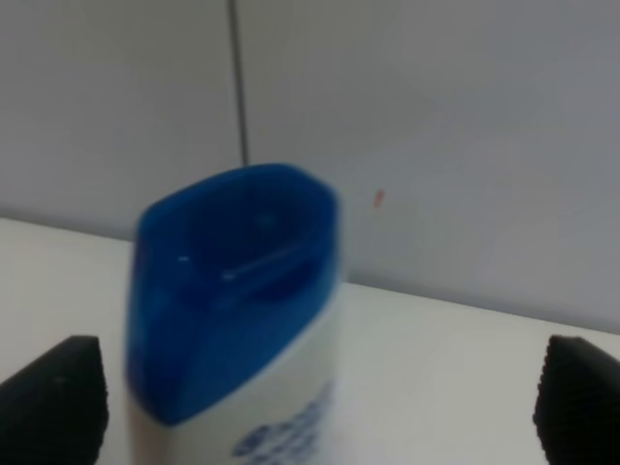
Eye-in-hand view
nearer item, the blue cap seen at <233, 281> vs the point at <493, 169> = The point at <493, 169>
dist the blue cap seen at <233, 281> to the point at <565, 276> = 7.3 in
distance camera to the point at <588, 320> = 13.2 in
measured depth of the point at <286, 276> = 13.7 in
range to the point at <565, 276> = 12.6 in
